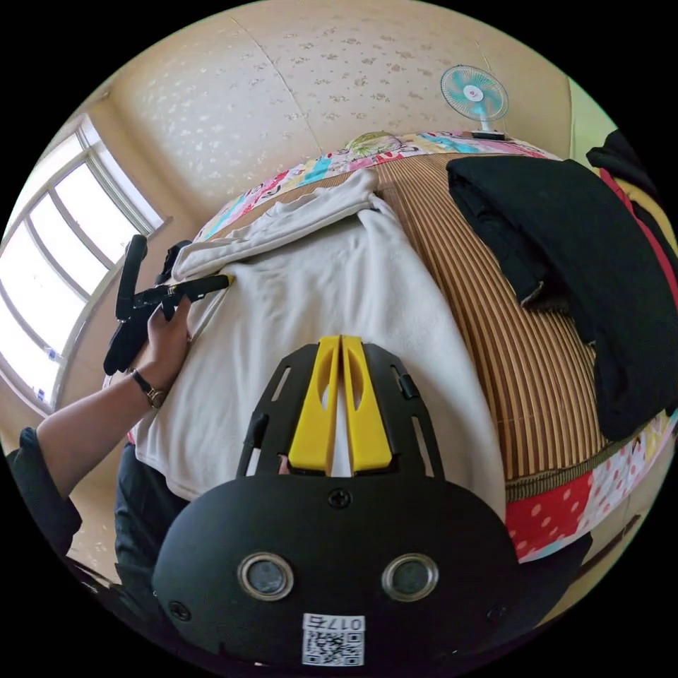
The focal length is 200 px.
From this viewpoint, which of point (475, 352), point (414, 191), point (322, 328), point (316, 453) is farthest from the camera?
point (414, 191)

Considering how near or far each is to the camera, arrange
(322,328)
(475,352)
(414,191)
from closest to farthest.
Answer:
(475,352)
(322,328)
(414,191)

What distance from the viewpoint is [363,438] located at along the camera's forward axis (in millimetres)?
65

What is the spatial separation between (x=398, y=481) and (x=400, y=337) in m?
0.107

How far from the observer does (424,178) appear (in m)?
0.313

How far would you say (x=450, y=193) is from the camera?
0.231m

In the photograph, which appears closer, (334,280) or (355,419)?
(355,419)

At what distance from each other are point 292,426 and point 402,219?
0.299 meters

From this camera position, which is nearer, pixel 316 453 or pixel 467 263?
pixel 316 453

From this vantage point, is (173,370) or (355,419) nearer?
(355,419)

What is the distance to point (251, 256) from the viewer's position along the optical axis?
1.050ft

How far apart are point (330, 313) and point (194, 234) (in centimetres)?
192.8

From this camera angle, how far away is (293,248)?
29.1 centimetres

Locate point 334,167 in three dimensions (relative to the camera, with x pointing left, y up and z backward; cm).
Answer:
(1.7, 79.7, -68.0)

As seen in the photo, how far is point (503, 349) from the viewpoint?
11.6cm

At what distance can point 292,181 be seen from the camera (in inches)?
28.92

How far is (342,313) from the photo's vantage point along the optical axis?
7.28 inches

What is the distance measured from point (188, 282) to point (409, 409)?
0.330 meters

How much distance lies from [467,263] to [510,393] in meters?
0.133

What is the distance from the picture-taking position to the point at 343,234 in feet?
0.856

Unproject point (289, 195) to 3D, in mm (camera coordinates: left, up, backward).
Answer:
(171, 528, -570)

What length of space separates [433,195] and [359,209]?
148 millimetres

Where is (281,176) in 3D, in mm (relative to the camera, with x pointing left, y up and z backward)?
(374, 1110, -991)
